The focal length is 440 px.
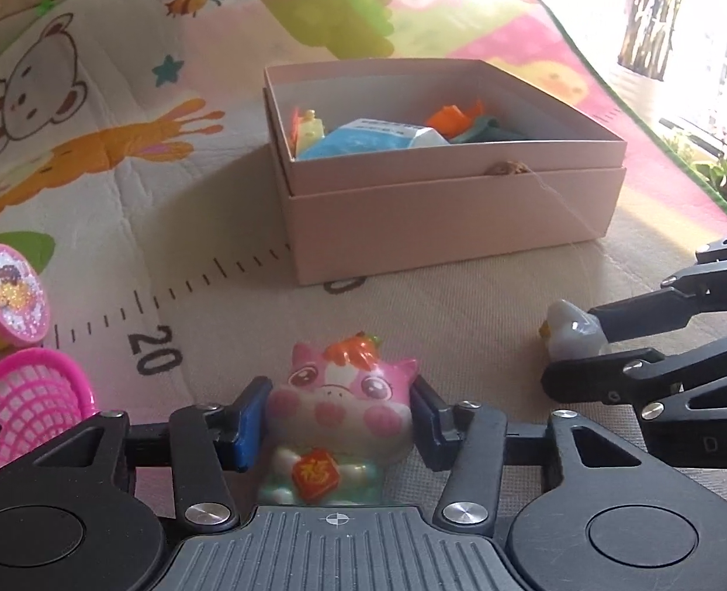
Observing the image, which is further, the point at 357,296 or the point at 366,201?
the point at 357,296

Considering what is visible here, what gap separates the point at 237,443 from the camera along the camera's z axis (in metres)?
0.097

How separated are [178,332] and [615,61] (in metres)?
2.026

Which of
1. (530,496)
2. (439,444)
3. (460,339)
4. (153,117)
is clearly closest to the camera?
(439,444)

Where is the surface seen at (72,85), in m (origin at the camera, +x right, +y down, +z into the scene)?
(-0.408, -0.295, 0.463)

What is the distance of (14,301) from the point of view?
0.163 meters

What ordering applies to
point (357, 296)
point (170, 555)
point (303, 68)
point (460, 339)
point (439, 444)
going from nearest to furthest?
point (170, 555), point (439, 444), point (460, 339), point (357, 296), point (303, 68)

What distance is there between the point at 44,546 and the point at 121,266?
0.215 m

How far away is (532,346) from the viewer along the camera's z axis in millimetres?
190

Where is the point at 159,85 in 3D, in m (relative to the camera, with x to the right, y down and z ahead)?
(-0.255, -0.266, 0.462)

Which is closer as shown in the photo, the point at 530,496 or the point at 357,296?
the point at 530,496

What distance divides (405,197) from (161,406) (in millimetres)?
141

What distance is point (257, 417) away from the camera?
0.117 meters

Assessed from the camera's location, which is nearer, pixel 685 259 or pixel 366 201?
pixel 366 201

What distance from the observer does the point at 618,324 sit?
0.169 meters

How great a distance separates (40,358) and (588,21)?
2221mm

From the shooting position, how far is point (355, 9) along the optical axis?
0.468 metres

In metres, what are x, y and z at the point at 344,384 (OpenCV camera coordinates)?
(-0.005, 0.026, 0.125)

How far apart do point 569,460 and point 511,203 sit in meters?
0.164

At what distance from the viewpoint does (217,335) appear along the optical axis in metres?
0.193

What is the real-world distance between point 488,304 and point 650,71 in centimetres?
183.8

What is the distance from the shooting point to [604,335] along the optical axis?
16.2cm

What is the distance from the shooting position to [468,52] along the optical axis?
1.504 feet
